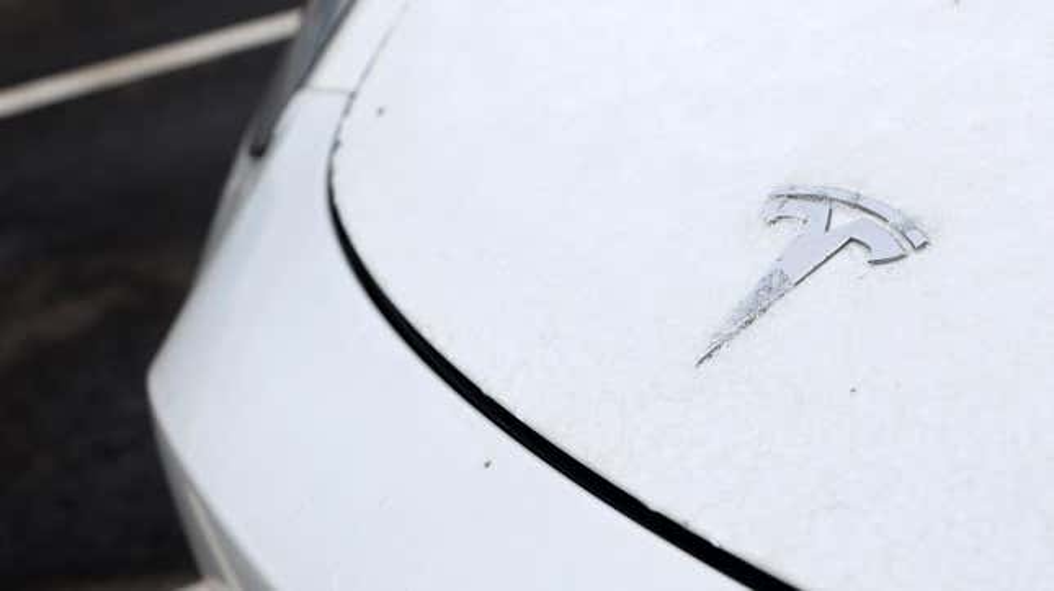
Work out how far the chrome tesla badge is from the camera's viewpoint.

85.6 cm

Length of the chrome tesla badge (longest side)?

7.8 cm

